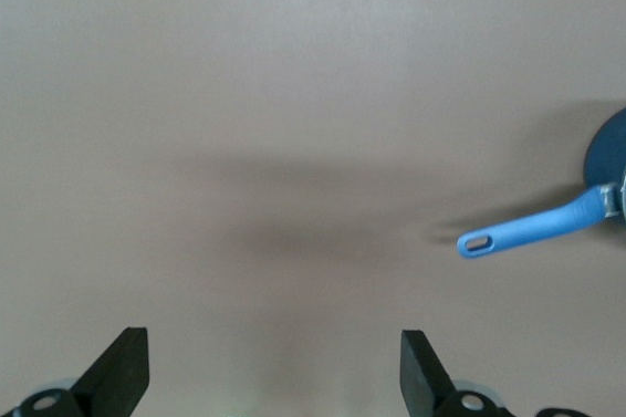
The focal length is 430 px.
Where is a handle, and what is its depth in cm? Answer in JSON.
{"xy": [531, 230], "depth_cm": 42.9}
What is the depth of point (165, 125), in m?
0.53
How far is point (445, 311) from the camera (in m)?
0.56
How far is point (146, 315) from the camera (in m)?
0.60
